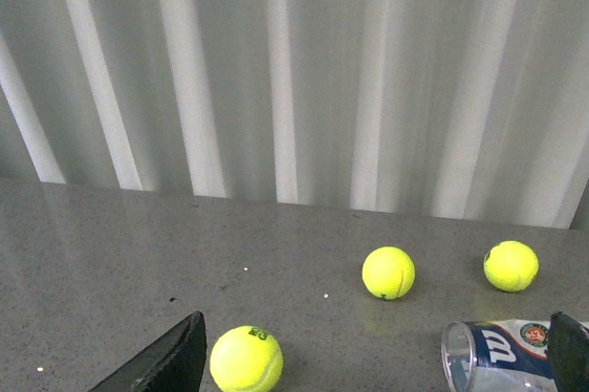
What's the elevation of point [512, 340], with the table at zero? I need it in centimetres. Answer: Roughly 6.9 cm.
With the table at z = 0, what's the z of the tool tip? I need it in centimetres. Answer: Roughly 27.1 cm.
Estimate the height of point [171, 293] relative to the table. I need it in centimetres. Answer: Roughly 0.0 cm.
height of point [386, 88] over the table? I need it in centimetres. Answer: Roughly 21.7 cm.
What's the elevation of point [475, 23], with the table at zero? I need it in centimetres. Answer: Roughly 31.2 cm.
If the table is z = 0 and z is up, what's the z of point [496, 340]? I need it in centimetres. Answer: Roughly 7.0 cm.
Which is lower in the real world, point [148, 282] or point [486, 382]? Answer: Point [148, 282].
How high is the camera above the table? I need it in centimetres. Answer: Roughly 34.2 cm.
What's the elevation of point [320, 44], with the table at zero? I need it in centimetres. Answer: Roughly 27.0 cm.
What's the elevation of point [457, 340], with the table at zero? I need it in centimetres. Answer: Roughly 2.9 cm.
